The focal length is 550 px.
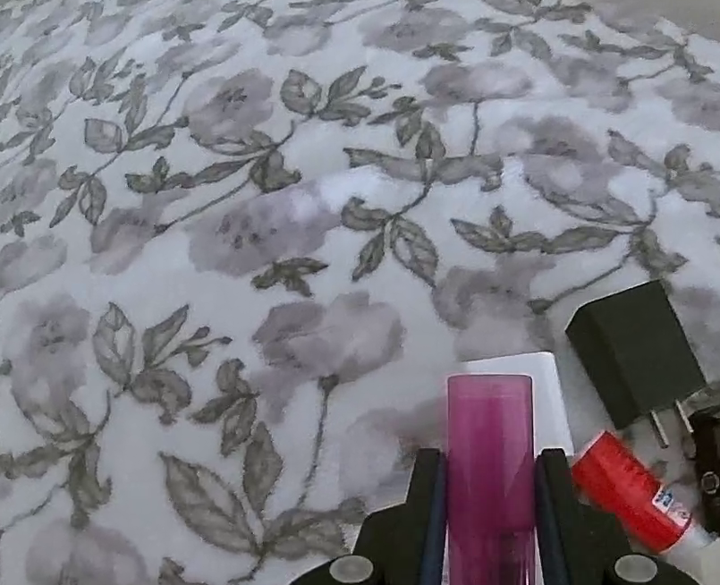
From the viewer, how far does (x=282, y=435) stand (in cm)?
22.3

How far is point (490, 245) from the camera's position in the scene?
25.6 cm

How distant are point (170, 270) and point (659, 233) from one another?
0.247m

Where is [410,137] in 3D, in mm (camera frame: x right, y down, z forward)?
(26, -86, 298)

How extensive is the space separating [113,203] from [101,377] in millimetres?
112

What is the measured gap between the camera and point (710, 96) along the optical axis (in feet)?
0.975

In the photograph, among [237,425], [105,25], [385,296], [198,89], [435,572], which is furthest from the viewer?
[105,25]

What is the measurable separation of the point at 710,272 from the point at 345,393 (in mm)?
185

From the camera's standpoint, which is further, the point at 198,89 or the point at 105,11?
the point at 105,11

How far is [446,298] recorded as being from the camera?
24.5 cm

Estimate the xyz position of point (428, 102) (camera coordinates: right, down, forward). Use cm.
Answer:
(3.7, -11.3, 31.3)

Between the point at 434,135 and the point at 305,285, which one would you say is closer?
the point at 305,285

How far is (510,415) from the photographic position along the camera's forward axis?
0.364 feet

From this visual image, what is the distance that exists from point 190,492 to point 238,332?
75mm

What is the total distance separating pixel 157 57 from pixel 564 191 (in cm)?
32.0

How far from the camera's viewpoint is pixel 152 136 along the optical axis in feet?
1.091

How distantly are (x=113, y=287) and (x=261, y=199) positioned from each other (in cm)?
9.1

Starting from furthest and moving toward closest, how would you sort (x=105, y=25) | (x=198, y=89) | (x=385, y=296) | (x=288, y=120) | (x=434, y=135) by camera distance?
1. (x=105, y=25)
2. (x=198, y=89)
3. (x=288, y=120)
4. (x=434, y=135)
5. (x=385, y=296)

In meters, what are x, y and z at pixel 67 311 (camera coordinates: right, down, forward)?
(-0.160, 0.008, 0.268)

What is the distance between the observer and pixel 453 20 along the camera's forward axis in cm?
35.7

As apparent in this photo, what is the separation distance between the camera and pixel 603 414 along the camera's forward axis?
0.208m

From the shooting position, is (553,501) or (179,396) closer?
(553,501)

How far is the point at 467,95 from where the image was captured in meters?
0.313
